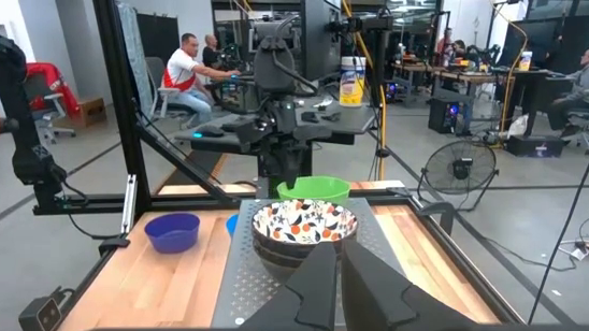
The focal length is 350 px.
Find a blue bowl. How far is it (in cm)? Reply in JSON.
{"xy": [183, 236], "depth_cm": 74.1}
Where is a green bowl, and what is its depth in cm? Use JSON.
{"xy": [326, 188], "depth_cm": 62.3}
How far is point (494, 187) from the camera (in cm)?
331.6
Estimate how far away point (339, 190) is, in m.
0.619
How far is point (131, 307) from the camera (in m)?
0.599
